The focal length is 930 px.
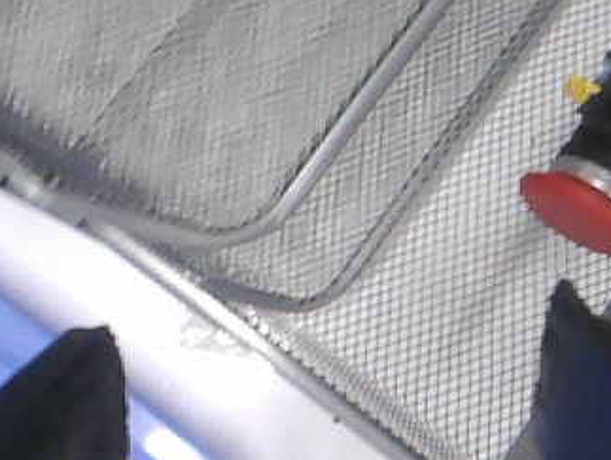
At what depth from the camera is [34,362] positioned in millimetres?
105

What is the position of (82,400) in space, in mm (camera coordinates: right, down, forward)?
(-23, 18, 100)

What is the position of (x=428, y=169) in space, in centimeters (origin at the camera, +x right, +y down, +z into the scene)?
(5.1, -2.5, 38.6)

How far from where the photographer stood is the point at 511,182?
0.384m

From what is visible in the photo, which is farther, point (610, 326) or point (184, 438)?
point (184, 438)

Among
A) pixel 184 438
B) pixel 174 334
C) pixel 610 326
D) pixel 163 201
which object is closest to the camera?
pixel 610 326

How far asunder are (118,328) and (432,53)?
0.175 metres

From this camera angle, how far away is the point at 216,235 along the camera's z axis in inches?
9.46

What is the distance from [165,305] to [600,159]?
7.78 inches

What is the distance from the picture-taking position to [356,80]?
0.263 m

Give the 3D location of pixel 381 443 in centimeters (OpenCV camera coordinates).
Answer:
(2.1, 5.8, 25.7)

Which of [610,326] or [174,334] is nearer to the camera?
[610,326]

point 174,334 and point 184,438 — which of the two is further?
point 174,334

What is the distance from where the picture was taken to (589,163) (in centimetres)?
27.0

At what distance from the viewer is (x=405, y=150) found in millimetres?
385

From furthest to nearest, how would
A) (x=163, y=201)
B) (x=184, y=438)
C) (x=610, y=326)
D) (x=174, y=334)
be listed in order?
(x=174, y=334) → (x=184, y=438) → (x=163, y=201) → (x=610, y=326)

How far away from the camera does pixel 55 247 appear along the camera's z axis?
0.398 metres

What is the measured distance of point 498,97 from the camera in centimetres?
38.8

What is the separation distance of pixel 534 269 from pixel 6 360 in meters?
0.218

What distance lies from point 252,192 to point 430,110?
156 millimetres

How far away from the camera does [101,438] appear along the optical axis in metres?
0.106

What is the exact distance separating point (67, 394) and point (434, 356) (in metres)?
0.299
